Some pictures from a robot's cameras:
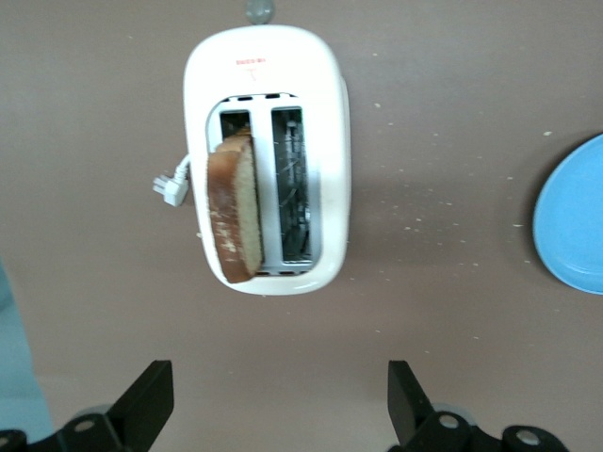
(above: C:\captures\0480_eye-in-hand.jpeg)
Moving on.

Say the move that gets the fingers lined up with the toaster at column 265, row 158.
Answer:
Translate 21 mm to the left and 108 mm up.
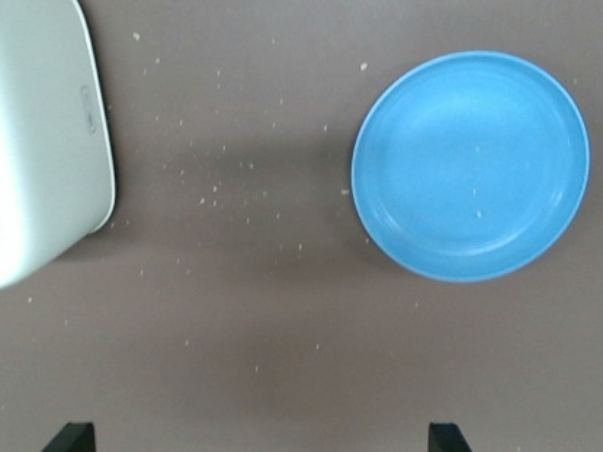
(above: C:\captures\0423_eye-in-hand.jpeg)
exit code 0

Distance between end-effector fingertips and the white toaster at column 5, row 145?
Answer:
I estimate 285 mm.
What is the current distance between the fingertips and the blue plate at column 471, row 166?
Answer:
383 mm in a straight line.
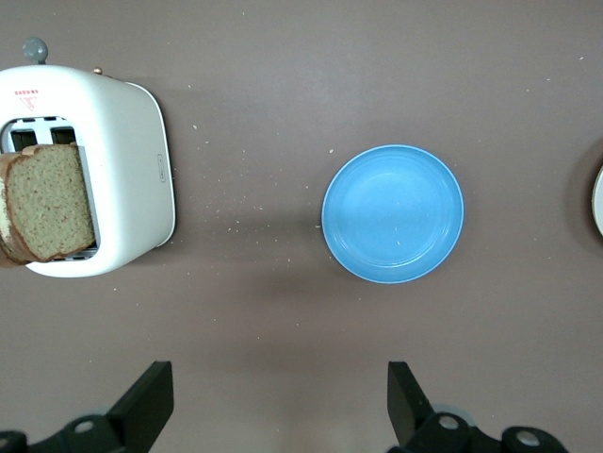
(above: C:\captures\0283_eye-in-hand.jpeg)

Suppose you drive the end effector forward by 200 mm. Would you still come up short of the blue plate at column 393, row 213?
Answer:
yes
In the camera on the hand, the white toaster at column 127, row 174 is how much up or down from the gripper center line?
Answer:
Just 103 mm up.
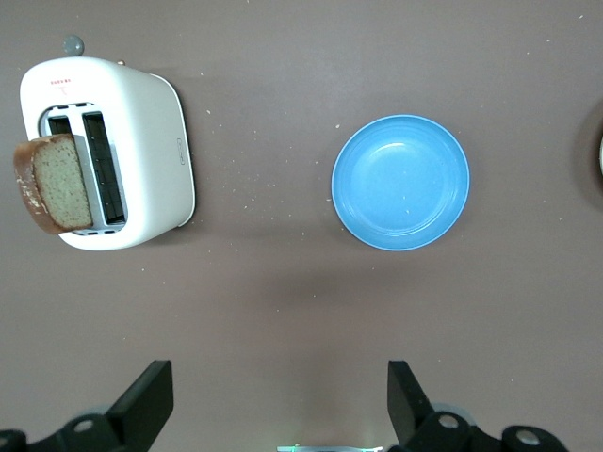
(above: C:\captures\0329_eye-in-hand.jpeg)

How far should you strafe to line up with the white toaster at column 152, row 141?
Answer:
178 mm to the left to line up with the white toaster at column 152, row 141.
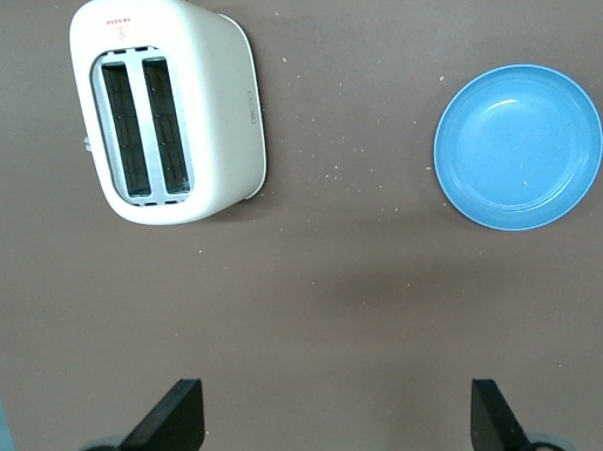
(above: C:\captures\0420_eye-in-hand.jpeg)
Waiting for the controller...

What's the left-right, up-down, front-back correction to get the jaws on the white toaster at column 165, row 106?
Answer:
191 mm to the left, 146 mm up and 296 mm forward.
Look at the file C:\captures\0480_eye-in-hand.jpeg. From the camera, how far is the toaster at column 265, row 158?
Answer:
I'd say 295 mm.
